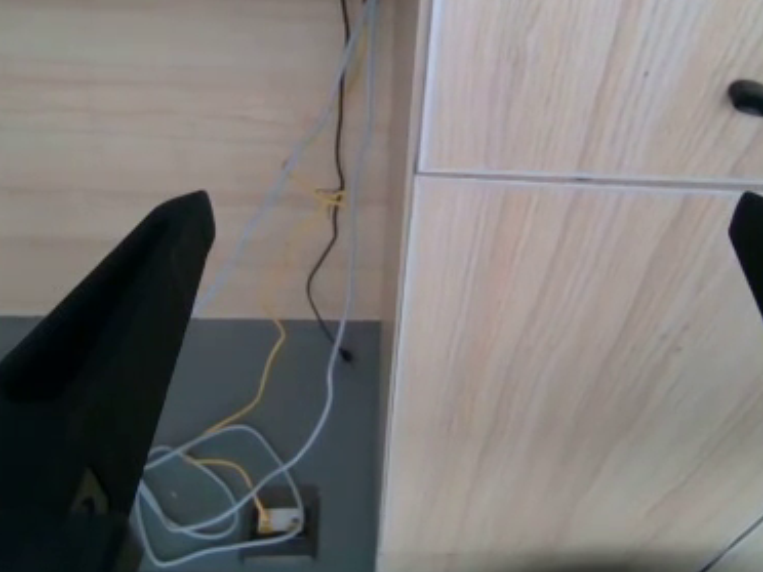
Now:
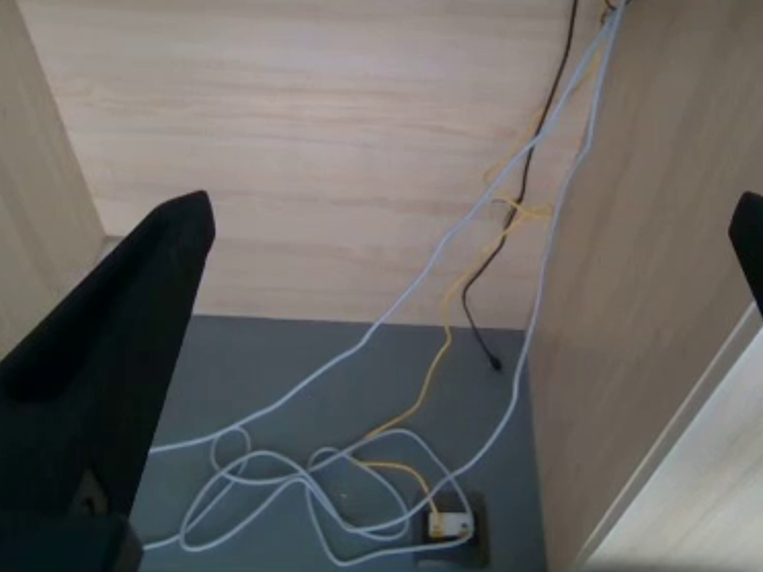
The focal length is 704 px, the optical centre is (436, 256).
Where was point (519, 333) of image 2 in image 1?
[374, 325]
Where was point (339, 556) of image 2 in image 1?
[160, 557]
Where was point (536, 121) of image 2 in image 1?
[337, 108]
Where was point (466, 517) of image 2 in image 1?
[297, 511]
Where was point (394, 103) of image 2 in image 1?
[193, 93]
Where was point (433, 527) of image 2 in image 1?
[262, 523]
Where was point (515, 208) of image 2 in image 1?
[335, 197]
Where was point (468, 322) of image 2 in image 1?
[313, 315]
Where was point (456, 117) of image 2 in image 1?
[258, 106]
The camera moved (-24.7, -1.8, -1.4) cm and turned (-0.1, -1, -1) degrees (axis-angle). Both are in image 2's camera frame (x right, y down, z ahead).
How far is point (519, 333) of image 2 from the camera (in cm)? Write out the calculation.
Match in image 1: (374, 325)
Lens distortion: small
Corrected for the turn = (374, 325) rotated by (0.1, 1, 1) degrees = (385, 323)
Disparity in x = 385 - 519 = -134 px
Pixels from centre = 385 - 436 = -51 px
Depth = (focal length * move right - pixels from centre * move ahead) / disparity = (704 * (-24.7) - (-51) * (-1.4)) / (-134) = (-17388.8 - 71.4) / (-134) = -17460.2 / (-134) = 130.3 cm
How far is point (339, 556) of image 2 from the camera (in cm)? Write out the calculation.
Match in image 1: (160, 557)
Lens distortion: small
Corrected for the turn = (160, 557) rotated by (0.1, 1, 1) degrees = (169, 549)
Disparity in x = 169 - 339 = -170 px
Pixels from centre = 169 - 436 = -267 px
Depth = (focal length * move right - pixels from centre * move ahead) / disparity = (704 * (-24.7) - (-267) * (-1.4)) / (-170) = (-17388.8 - 373.8) / (-170) = -17762.6 / (-170) = 104.5 cm
